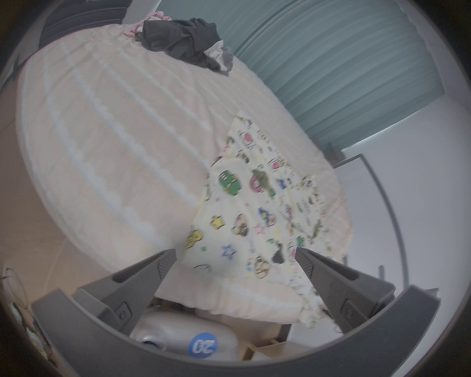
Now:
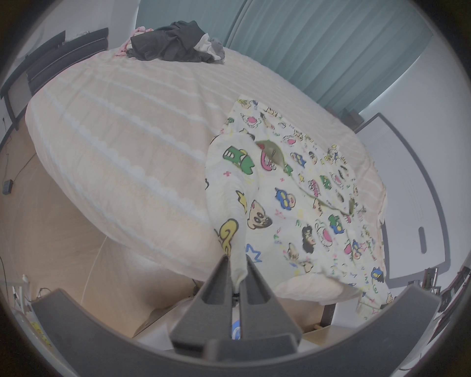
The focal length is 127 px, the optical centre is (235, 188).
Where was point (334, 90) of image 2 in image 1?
[324, 124]
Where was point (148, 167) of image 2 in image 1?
[125, 196]
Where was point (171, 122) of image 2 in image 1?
[158, 142]
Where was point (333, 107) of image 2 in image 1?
[318, 139]
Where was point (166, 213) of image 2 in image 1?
[141, 249]
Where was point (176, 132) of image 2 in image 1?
[160, 156]
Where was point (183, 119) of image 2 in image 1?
[171, 140]
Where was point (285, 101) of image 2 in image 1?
[276, 129]
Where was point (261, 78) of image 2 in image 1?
[260, 100]
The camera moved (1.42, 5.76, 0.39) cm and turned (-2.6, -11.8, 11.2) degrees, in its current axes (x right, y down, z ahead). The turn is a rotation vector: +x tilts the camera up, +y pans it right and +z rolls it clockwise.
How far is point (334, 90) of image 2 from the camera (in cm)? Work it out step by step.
Same point in image 1: (324, 124)
Lens distortion: too large to triangulate
Depth by eye ≈ 100.7 cm
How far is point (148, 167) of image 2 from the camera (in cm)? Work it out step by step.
Same point in image 1: (125, 196)
Lens distortion: too large to triangulate
Depth by eye ≈ 15.7 cm
